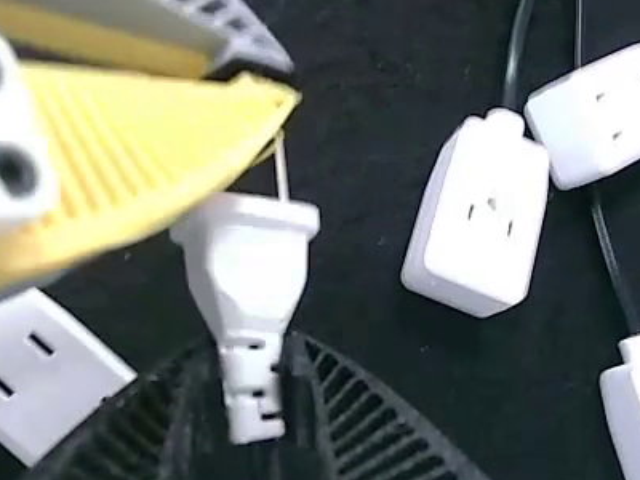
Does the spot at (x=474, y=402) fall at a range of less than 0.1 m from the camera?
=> no
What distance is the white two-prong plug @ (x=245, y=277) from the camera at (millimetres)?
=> 116 mm
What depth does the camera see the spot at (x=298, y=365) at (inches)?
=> 4 in
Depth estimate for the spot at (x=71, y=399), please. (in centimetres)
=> 16 cm
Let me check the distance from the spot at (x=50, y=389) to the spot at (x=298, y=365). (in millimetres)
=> 77 mm
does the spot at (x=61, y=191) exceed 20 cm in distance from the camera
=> no
